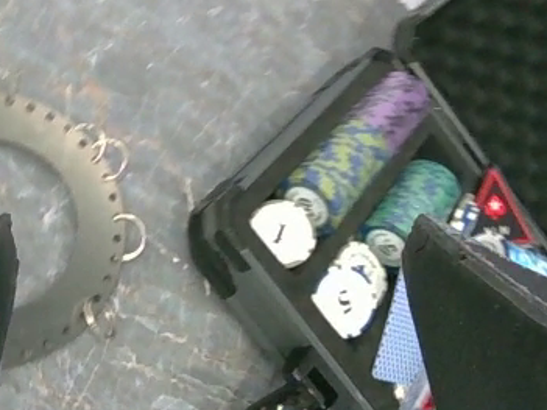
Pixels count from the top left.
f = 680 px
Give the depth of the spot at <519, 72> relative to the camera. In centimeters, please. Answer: 48.7 cm
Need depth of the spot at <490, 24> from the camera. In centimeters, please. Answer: 47.8 cm
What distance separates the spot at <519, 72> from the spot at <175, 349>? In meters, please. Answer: 0.308 m
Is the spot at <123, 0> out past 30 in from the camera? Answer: no
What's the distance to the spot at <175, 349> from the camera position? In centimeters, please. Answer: 37.0 cm
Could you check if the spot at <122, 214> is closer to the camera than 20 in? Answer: yes
